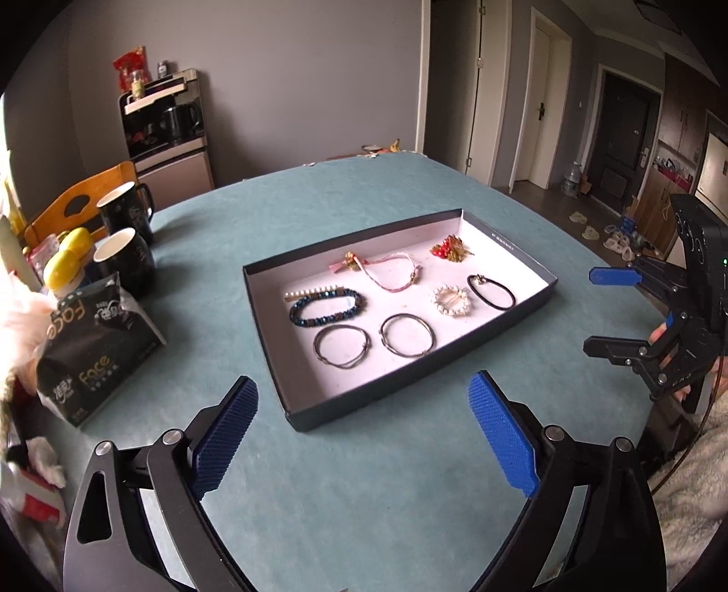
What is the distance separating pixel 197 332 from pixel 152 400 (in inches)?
3.44

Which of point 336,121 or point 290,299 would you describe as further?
point 336,121

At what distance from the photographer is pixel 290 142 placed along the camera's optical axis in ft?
4.23

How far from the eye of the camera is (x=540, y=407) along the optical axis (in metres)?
0.20

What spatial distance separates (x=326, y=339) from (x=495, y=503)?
0.20 meters

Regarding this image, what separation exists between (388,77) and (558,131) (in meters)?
2.33

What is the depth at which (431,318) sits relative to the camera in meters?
0.27

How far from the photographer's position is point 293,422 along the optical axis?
0.17m

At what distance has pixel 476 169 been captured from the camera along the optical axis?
2.26m

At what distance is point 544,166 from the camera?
254.8 cm

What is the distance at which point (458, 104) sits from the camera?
1.96 meters

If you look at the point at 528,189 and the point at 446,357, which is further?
the point at 528,189

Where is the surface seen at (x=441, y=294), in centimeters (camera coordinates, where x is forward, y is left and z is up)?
(28.9, -8.2, 0.7)

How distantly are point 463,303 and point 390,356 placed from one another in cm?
10.2

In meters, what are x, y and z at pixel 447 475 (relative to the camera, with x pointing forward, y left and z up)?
(0.163, -0.059, -0.122)

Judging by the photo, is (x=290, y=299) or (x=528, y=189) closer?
(x=290, y=299)

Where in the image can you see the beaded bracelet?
(326, 306)

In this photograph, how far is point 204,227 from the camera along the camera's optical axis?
0.41 metres
